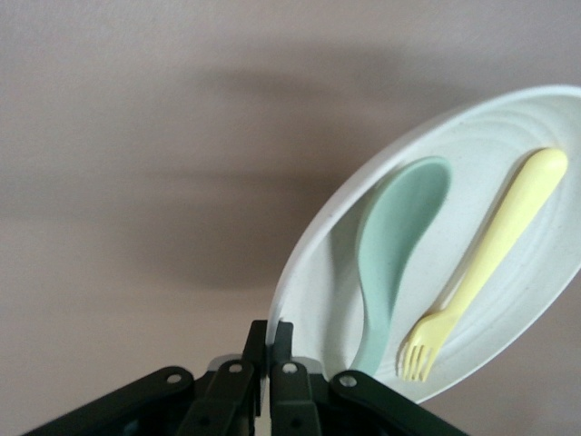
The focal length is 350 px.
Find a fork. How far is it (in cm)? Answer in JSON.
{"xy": [486, 263], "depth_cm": 18.5}
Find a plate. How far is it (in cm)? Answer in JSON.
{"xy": [472, 163], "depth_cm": 14.9}
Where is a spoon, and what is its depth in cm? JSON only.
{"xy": [389, 244], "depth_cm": 14.5}
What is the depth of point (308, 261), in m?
0.145
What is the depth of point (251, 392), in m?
0.113
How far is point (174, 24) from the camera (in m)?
0.237
